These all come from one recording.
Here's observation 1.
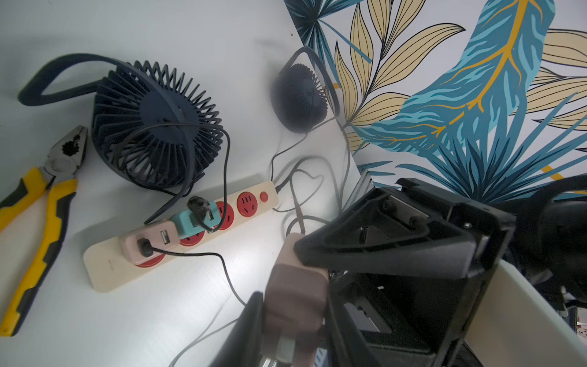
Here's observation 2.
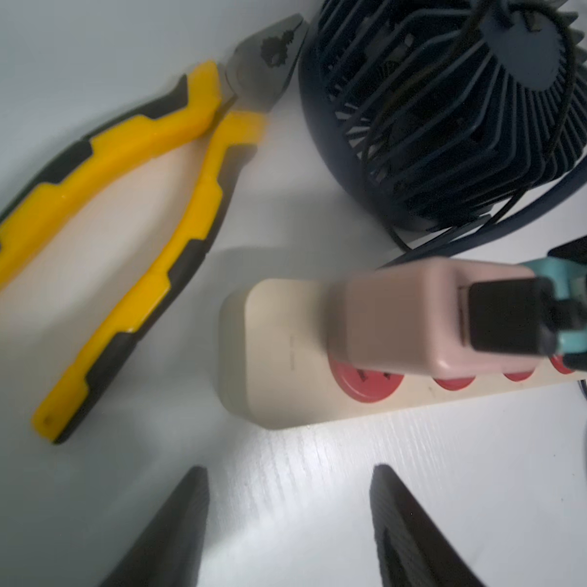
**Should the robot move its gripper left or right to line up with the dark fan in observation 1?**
Left

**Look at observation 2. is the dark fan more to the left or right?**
Right

